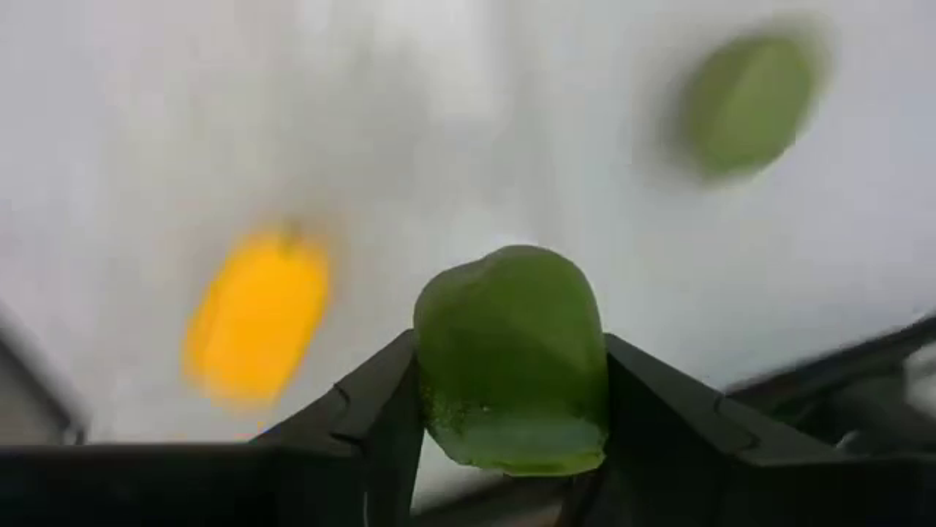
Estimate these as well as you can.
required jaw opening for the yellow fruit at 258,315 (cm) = 4
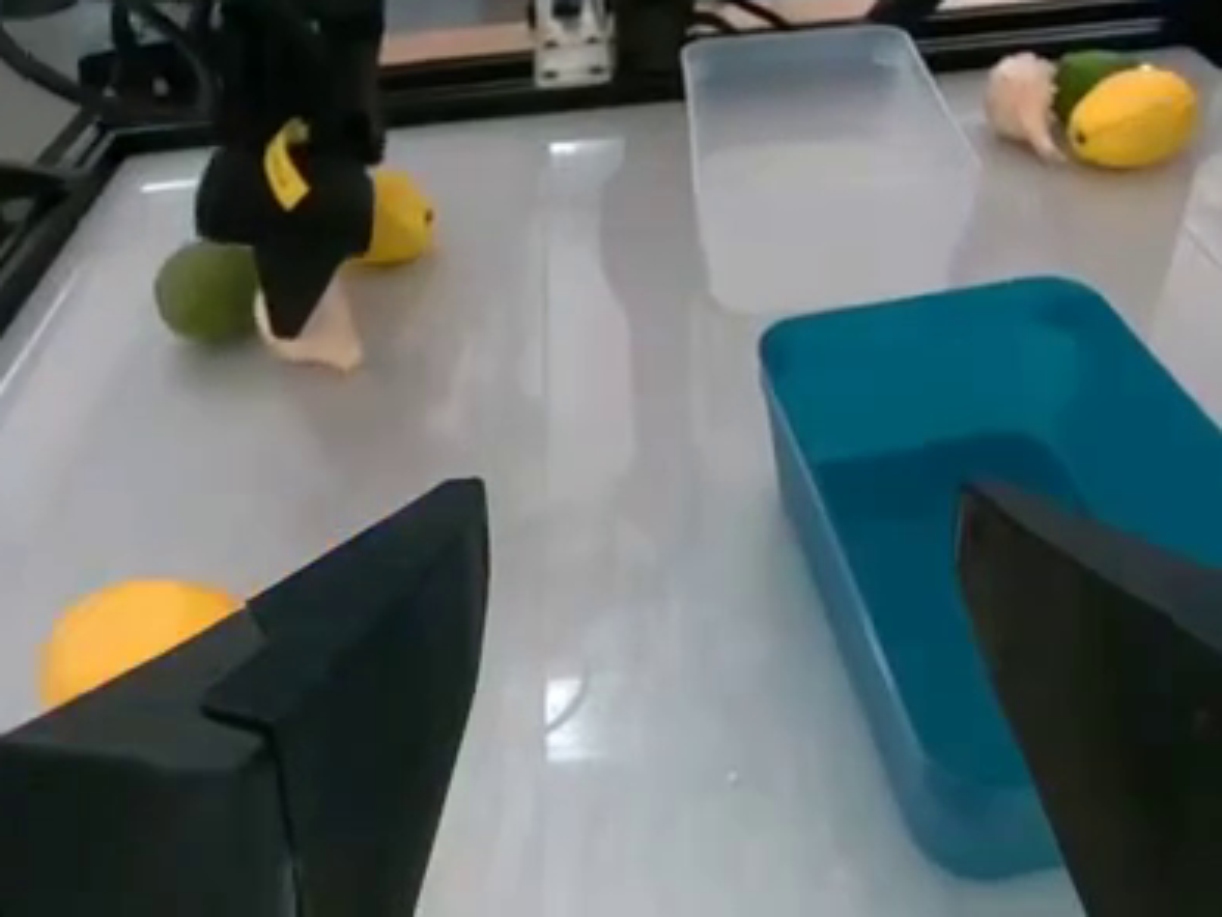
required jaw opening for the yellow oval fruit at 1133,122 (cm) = 7
